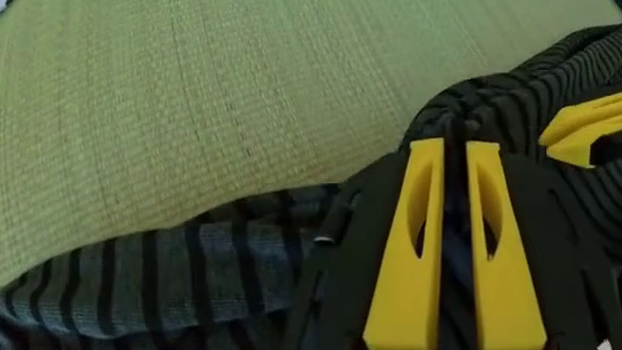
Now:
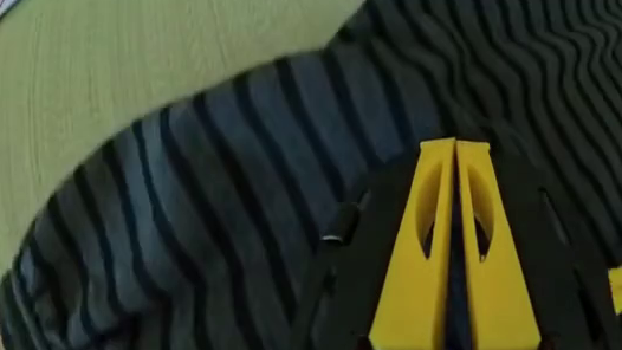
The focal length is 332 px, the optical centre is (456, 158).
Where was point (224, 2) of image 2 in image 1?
[187, 43]
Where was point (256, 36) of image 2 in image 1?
[216, 77]
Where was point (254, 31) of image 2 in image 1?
[215, 73]
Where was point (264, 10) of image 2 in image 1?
[224, 52]
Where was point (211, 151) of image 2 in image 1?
moved
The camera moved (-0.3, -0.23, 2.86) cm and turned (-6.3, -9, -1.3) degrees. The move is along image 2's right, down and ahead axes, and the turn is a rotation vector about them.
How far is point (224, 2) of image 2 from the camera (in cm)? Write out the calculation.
Same point in image 1: (187, 43)
Lens distortion: too large to triangulate
Depth by eye ≈ 23.6 cm
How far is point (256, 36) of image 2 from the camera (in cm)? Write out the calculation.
Same point in image 1: (216, 77)
Lens distortion: too large to triangulate
Depth by eye ≈ 24.3 cm
